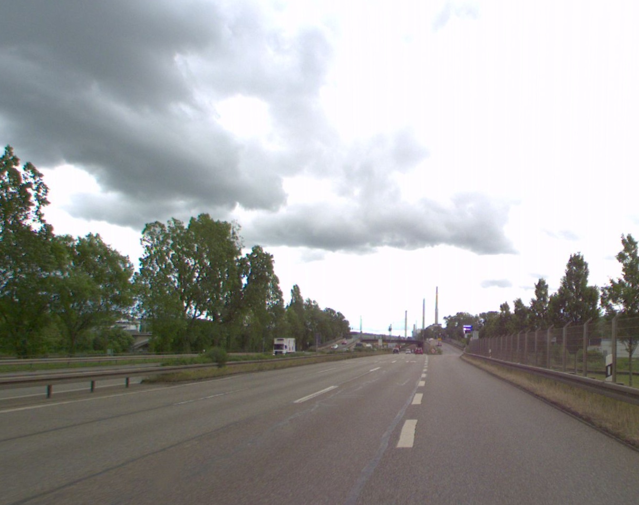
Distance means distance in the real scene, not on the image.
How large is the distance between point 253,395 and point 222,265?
217 feet

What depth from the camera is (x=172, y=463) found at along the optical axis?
23.4 feet

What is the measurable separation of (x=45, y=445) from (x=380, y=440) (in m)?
5.37

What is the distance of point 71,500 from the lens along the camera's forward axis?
561 cm

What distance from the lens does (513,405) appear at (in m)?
11.7

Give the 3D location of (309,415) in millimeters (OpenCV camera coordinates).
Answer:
(-187, 3649, 11653)

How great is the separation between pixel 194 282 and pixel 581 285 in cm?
6510

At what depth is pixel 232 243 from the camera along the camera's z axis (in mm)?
84347

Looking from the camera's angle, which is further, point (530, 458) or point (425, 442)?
point (425, 442)

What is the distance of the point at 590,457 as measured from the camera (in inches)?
229

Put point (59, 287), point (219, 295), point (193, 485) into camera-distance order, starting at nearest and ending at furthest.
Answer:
point (193, 485)
point (59, 287)
point (219, 295)

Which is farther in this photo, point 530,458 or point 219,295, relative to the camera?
point 219,295

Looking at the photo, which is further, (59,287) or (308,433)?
(59,287)

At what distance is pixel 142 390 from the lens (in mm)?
21369

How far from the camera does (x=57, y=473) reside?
686cm

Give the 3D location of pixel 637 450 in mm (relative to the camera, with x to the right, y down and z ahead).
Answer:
(4370, 2638, 5976)

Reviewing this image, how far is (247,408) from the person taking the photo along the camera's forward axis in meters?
13.6

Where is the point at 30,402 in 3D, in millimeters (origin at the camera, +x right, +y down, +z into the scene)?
(-8188, 4515, 17086)

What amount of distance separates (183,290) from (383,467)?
78678mm

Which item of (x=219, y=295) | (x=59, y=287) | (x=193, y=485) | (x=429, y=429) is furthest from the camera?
(x=219, y=295)

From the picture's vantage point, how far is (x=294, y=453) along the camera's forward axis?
7.37 meters

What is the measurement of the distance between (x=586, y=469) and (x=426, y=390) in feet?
39.5

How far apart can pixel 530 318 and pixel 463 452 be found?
1175 inches
